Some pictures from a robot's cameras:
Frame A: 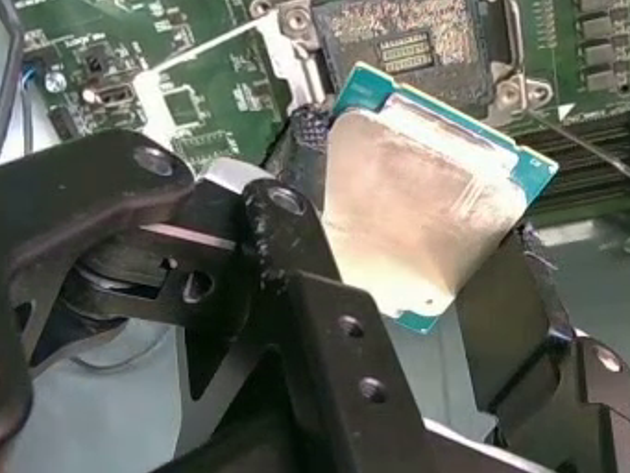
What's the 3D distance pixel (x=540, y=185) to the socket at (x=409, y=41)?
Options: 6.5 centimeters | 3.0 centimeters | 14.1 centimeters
14.1 centimeters
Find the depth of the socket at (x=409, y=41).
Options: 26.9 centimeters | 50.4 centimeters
26.9 centimeters
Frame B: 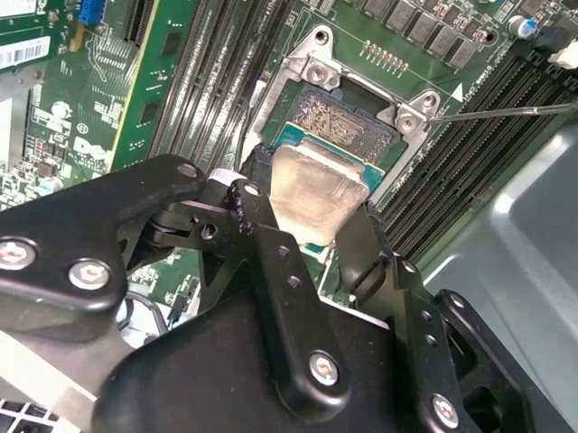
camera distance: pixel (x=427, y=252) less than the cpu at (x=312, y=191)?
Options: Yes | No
No
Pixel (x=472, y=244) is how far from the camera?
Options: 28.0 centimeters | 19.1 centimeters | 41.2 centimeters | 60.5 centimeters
19.1 centimeters
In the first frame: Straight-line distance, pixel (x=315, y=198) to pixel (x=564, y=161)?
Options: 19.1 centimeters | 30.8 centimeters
19.1 centimeters
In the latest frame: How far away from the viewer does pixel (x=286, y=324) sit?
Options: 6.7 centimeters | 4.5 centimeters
6.7 centimeters
